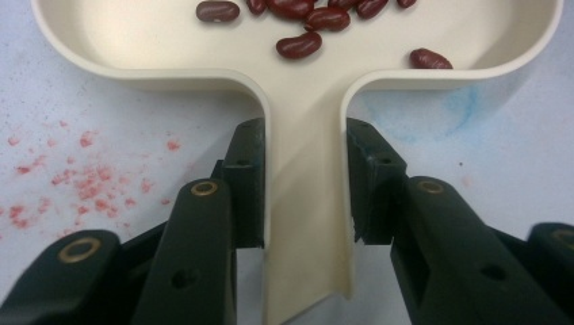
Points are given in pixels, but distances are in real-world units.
Can you measure the spot at (18,53) to the spot at (92,165)?
Going straight from the spot at (18,53) to the spot at (92,165) covers 5.3 cm.
How much distance separates the camera from the spot at (176,77)?
Measured from the camera, the spot at (176,77) is 8.9 cm away.
Let me check the distance from the spot at (176,77) to the spot at (295,279).
A string stretched from the spot at (176,77) to the spot at (295,279) would measure 7.3 cm.
